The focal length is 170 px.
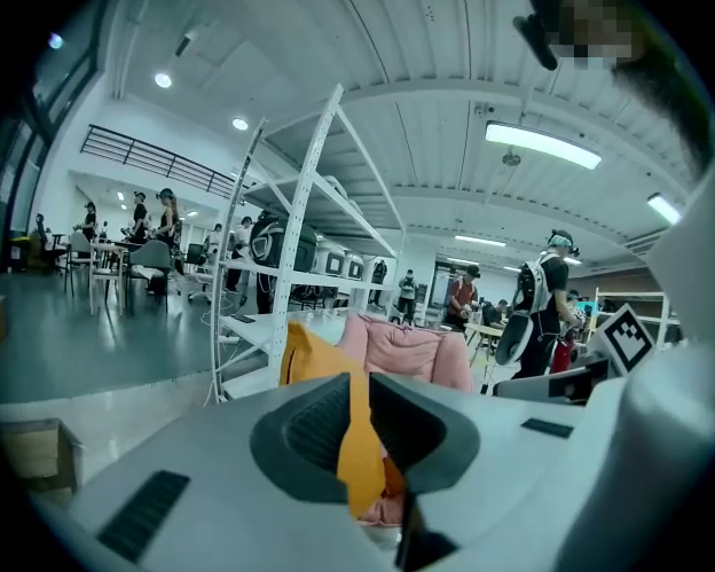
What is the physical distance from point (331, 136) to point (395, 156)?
5.780ft

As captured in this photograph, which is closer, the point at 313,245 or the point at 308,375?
the point at 308,375

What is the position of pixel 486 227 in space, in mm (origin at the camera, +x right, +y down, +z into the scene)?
(3052, -1402, 3428)

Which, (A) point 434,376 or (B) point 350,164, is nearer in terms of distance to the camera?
(A) point 434,376

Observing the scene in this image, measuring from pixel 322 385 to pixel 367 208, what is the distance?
2.003 meters

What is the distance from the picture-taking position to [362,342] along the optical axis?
2.713 feet

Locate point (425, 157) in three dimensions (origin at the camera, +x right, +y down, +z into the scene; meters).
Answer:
(0.942, -1.794, 1.994)

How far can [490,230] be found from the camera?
3495mm

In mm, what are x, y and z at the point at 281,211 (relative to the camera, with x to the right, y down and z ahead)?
(-547, -536, 1130)

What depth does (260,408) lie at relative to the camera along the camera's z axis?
2.42 inches

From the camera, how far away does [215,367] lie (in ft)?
2.789

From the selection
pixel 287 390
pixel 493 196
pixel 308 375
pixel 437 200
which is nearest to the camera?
pixel 287 390

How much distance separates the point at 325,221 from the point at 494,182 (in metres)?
2.634

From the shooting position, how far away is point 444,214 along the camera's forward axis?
350.2 cm

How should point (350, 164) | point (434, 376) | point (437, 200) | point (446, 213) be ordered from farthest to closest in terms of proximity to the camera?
point (446, 213), point (437, 200), point (350, 164), point (434, 376)

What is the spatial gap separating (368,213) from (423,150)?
3.896 feet

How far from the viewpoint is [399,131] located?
1641 mm

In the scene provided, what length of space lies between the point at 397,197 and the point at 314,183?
2857mm

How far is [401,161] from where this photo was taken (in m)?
2.195

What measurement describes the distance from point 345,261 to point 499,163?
2394 mm

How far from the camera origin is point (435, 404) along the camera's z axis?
6.1cm

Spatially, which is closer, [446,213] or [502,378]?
[502,378]

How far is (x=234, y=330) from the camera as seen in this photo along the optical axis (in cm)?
82.3
